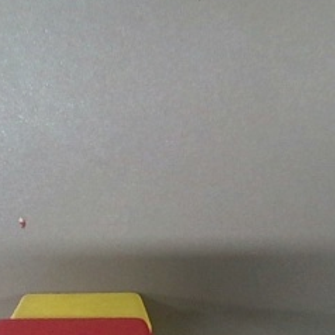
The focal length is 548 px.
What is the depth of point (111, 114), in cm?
21.9
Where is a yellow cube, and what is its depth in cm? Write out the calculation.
Pixel: (81, 306)
Edges: (18, 301), (146, 311)
Apparent size = sqrt((146 - 18)^2 + (311 - 301)^2) = 128 px
Real size: about 5.1 cm
Distance = focal length * real size / apparent size = 548 * 5.1 / 128 = 21.8 cm
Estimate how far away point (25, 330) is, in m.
0.165
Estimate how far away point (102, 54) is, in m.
0.216
